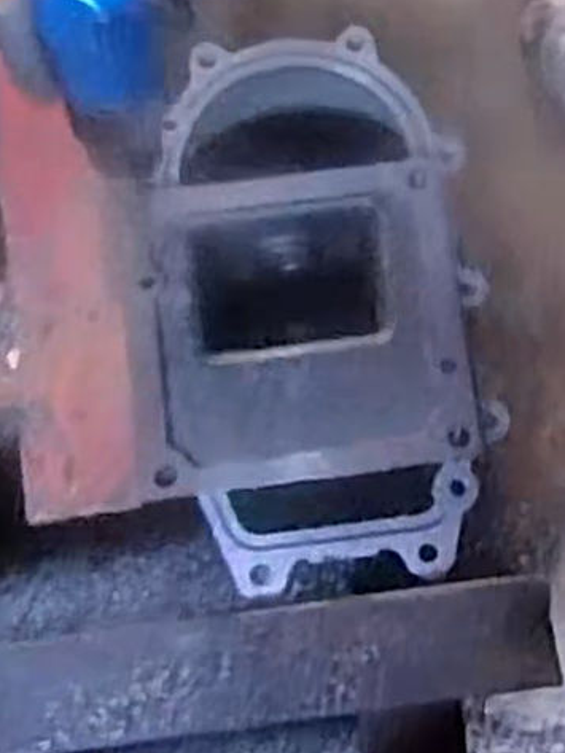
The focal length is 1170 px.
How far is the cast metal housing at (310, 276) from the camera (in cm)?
61.3
